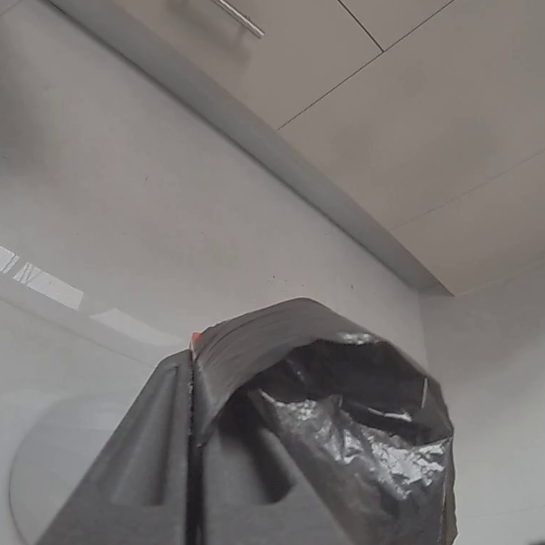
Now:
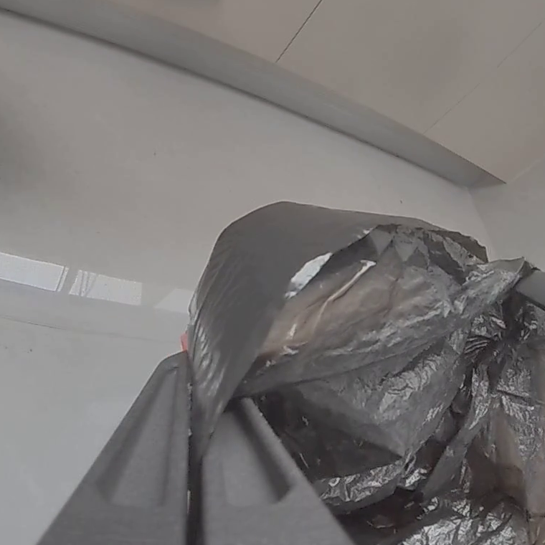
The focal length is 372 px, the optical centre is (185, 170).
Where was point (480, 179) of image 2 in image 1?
[431, 287]
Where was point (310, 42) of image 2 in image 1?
[313, 122]
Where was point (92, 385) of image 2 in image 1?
[34, 368]
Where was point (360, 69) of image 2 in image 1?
[349, 158]
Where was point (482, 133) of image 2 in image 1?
[443, 245]
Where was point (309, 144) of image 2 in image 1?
[284, 211]
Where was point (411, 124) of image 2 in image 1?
[381, 219]
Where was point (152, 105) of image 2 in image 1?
[156, 134]
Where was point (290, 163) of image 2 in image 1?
[262, 223]
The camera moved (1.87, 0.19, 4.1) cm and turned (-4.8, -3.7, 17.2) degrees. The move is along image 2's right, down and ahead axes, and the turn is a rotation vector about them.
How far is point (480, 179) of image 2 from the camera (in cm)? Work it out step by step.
In image 1: (431, 287)
Lens distortion: too large to triangulate
Depth by eye ≈ 88.9 cm
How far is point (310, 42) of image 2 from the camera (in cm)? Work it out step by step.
In image 1: (313, 122)
Lens distortion: too large to triangulate
Depth by eye ≈ 53.8 cm
